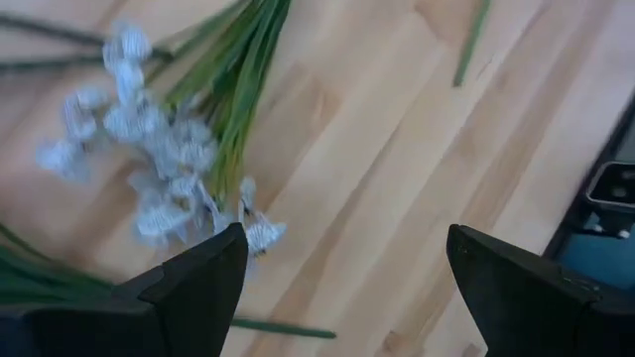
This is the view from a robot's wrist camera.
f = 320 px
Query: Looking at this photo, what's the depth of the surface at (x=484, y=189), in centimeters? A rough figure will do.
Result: It's about 27 centimeters away.
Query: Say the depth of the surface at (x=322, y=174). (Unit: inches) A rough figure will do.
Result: 9 inches, roughly.
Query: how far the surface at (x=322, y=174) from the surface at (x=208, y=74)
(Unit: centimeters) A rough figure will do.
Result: Around 10 centimeters, point to point.
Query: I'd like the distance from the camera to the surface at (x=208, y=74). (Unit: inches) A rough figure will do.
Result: It's about 8 inches away.
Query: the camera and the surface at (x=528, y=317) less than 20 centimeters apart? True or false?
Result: true
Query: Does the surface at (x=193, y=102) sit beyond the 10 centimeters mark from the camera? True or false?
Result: true
